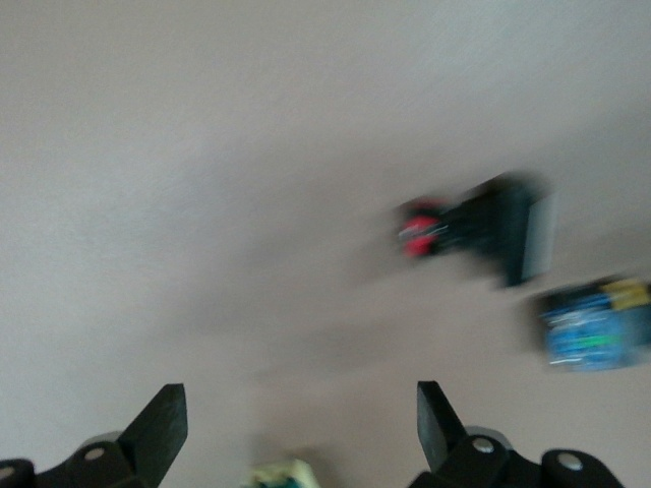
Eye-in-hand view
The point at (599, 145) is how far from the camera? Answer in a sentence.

The depth is 18.7 cm.

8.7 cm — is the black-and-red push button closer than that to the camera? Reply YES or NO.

NO

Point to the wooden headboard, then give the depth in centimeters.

I can't answer that: there isn't a wooden headboard in the photo.

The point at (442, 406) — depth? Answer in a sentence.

The depth is 12.7 cm.

